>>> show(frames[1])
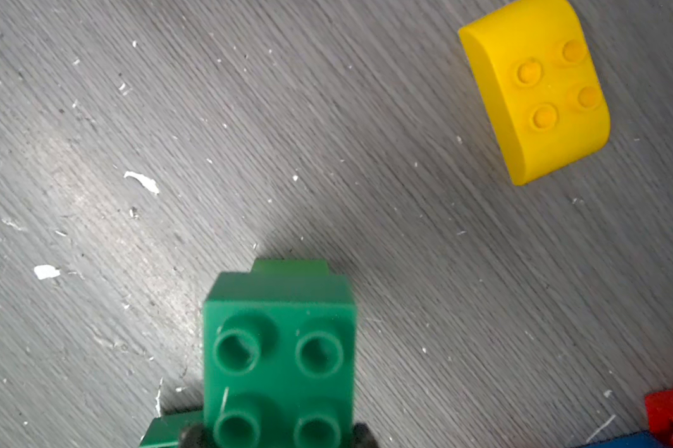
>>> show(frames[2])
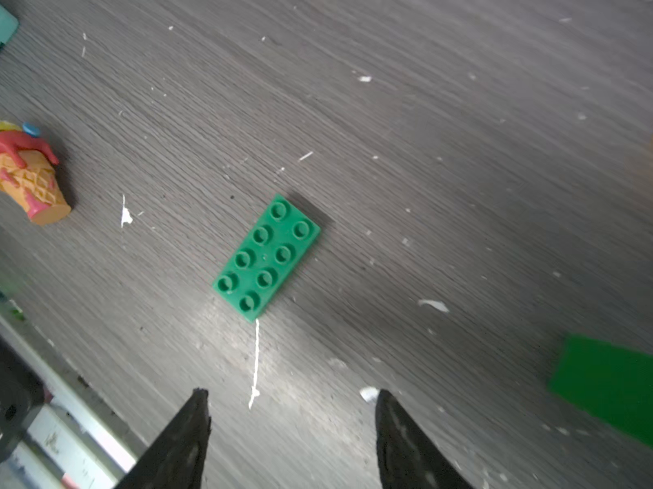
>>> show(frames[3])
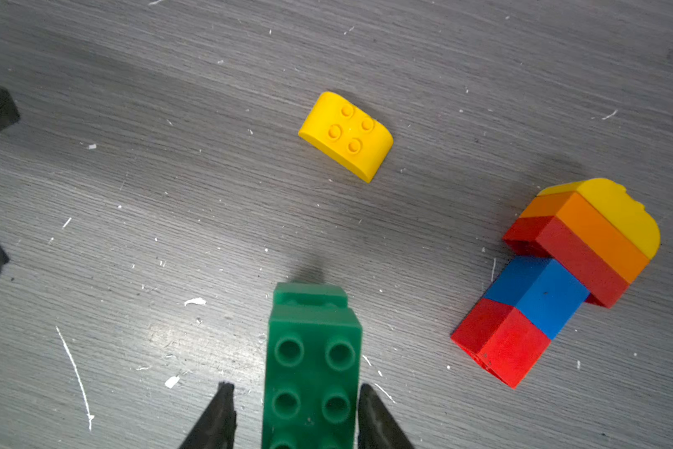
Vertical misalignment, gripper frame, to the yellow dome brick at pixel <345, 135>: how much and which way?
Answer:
62 mm up
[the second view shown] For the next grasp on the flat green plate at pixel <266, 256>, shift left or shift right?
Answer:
left
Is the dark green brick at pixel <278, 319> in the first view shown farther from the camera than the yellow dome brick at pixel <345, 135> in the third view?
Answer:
no
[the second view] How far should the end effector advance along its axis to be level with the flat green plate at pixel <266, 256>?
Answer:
69 mm
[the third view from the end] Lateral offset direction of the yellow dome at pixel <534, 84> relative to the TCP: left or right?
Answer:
right
